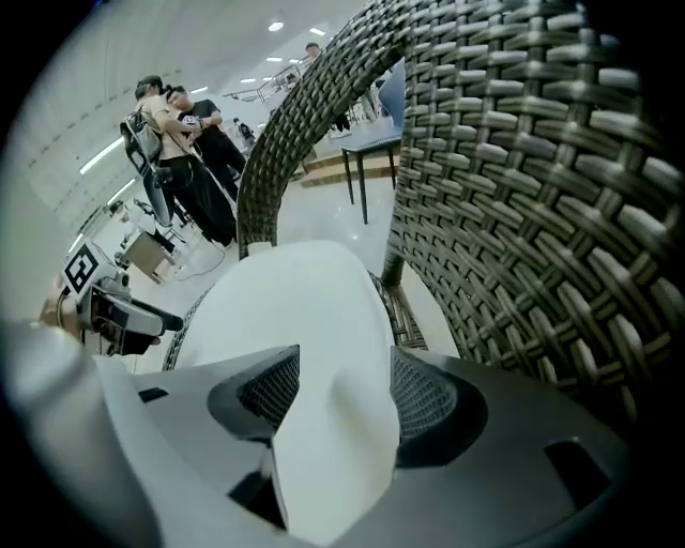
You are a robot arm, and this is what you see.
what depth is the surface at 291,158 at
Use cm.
19.8 centimetres
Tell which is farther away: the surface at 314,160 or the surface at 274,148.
the surface at 314,160
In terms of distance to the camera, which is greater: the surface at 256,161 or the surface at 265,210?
the surface at 265,210
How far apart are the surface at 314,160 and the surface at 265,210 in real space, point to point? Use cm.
203.4 centimetres
